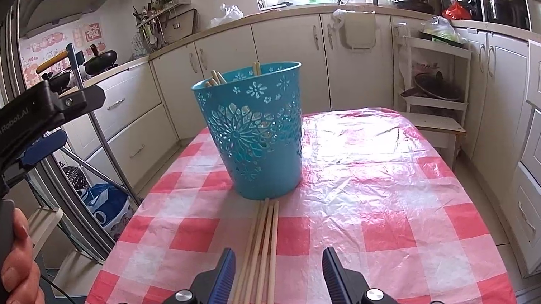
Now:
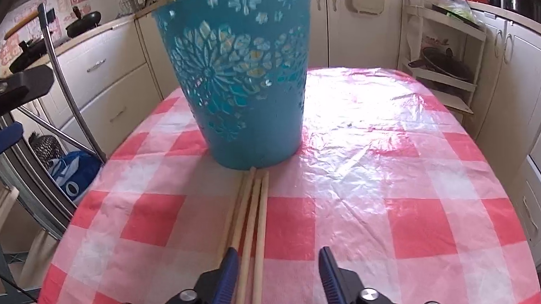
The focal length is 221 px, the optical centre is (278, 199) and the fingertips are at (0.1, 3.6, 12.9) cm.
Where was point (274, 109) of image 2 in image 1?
[280, 157]
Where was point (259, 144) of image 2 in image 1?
[271, 182]
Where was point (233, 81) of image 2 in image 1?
[252, 141]
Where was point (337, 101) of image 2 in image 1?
[330, 143]
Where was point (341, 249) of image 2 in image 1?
[327, 247]
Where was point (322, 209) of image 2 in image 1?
[315, 223]
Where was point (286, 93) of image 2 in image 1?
[287, 146]
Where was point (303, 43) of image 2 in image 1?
[296, 110]
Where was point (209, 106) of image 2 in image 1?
[236, 157]
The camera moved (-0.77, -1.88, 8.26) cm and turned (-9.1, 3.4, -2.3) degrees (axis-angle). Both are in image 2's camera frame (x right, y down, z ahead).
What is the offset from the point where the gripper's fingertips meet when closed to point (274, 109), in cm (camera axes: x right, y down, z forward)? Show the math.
In image 1: (280, 157)
Lens distortion: too large to triangulate
Depth by eye ≈ 16.4 cm
Right of the camera ≈ -0.3 cm
Down from the camera ≈ -7.1 cm
Offset = (right, down, depth) − fingertips = (-0.3, -7.1, 16.4) − (0.1, 3.6, 12.9) = (-0.4, -10.7, 3.5) cm
Is that point where the fingertips would close? no
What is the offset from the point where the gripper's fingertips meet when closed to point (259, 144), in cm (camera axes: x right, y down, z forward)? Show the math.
In image 1: (271, 182)
Lens distortion: small
Without the rotation = (271, 182) rotated by (9.1, -3.4, 2.3) degrees = (259, 145)
Shift in y = 145 − 144 = 1 px, too small to triangulate
Depth by eye ≈ 18.5 cm
Right of the camera = (x − centre x) × depth ÷ focal length = (259 − 278) × 18.5 ÷ 221 = -1.6 cm
Down from the camera = (y − centre y) × depth ÷ focal length = (144 − 199) × 18.5 ÷ 221 = -4.6 cm
Offset = (right, down, depth) − fingertips = (-1.6, -4.6, 18.5) − (0.1, 3.6, 12.9) = (-1.7, -8.2, 5.6) cm
Is that point where the fingertips would close? no
